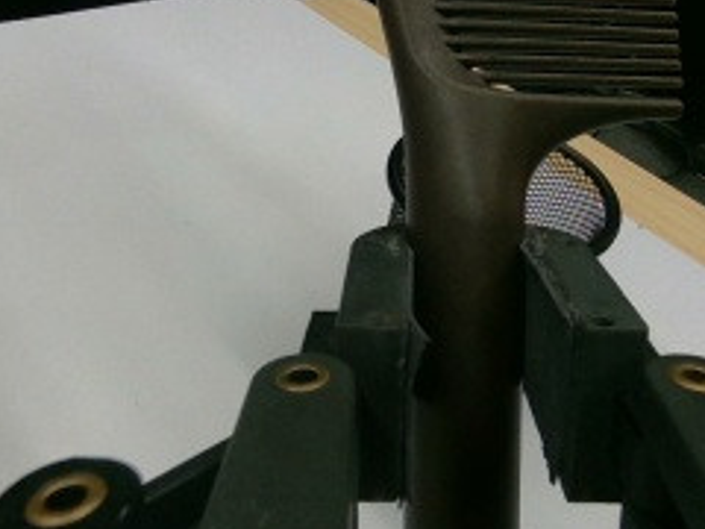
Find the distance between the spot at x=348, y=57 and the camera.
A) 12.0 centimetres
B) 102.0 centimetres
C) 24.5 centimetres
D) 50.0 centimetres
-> D) 50.0 centimetres
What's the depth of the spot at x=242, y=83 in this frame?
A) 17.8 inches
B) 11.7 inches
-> A) 17.8 inches
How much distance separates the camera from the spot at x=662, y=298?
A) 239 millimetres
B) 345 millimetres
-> B) 345 millimetres
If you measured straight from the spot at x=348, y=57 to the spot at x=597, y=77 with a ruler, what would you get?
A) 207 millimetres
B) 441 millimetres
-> B) 441 millimetres
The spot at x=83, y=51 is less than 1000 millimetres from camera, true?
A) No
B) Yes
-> B) Yes
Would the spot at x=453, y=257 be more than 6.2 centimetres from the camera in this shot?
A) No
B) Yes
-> B) Yes
